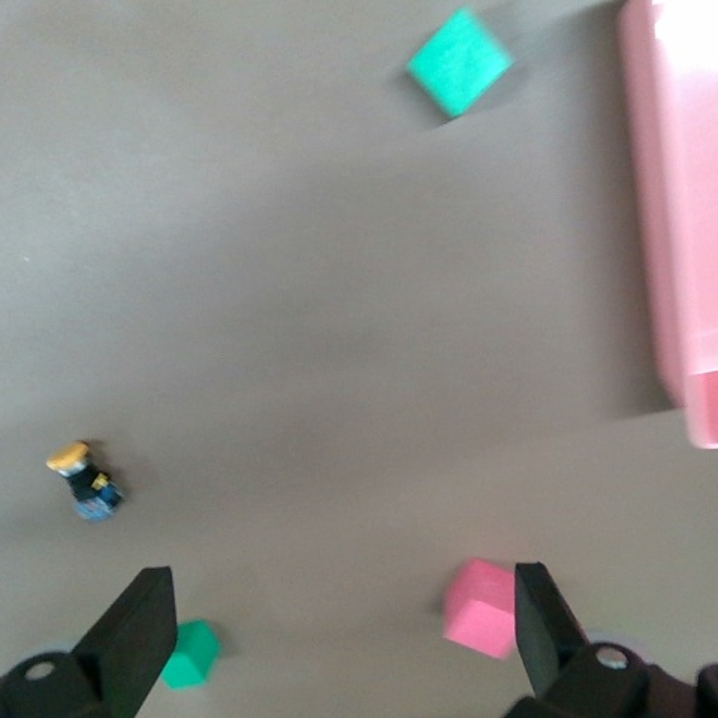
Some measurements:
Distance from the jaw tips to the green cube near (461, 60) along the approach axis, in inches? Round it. about 10 in
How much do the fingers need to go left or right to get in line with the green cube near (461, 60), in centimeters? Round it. right by 7 cm
